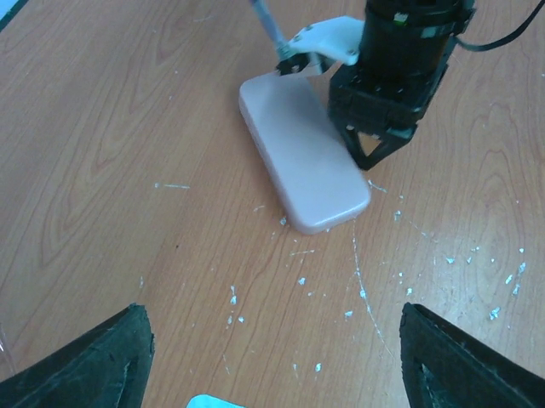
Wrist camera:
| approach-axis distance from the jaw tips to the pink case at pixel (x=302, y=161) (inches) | 8.5 |
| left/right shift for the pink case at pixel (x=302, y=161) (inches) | right by 1.0 |
